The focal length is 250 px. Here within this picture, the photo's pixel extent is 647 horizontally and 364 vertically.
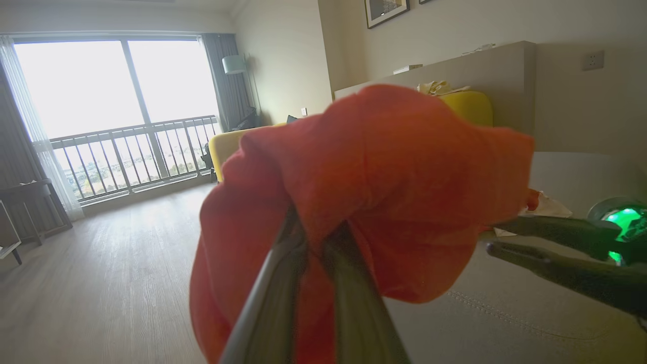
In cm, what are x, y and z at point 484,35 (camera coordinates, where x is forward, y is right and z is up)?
(151.8, 102.3, 87.4)

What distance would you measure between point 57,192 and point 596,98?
416.3 cm

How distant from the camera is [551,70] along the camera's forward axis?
1288 millimetres

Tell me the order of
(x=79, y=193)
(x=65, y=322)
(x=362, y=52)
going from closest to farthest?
(x=65, y=322) → (x=362, y=52) → (x=79, y=193)

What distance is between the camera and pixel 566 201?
564 millimetres

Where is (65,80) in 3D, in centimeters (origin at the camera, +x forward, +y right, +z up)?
(254.2, -276.6, 102.0)

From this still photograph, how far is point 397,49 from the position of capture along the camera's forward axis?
2.022 meters

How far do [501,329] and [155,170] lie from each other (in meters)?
3.653

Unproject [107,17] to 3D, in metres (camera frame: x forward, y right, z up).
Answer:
(2.532, -2.294, 1.685)

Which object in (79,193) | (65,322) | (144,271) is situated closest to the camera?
(65,322)

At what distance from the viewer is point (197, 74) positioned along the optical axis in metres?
3.306

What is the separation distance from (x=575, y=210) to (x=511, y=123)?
3.181 feet

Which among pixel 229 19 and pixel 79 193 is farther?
pixel 229 19

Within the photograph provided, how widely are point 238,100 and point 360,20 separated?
1993 millimetres

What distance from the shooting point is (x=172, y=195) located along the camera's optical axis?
9.500 feet

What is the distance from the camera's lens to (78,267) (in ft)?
4.844

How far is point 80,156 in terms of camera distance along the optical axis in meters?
2.628

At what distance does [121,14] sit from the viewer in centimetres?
259.4

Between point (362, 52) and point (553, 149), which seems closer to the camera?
point (553, 149)

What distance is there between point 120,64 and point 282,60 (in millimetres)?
1943

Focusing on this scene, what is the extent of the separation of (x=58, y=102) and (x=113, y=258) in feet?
7.251

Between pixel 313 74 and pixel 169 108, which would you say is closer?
pixel 313 74

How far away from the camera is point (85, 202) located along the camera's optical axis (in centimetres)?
265.0
